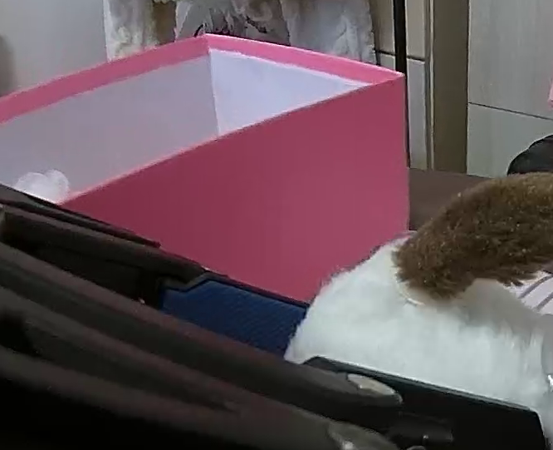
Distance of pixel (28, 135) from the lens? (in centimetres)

~39.0 centimetres

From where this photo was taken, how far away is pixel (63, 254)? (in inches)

~5.1 inches

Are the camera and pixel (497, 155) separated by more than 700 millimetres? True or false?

True

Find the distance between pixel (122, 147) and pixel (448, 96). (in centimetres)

~100.7 centimetres

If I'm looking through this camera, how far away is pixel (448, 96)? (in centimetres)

~129.4 centimetres

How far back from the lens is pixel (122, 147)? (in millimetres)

~438 millimetres

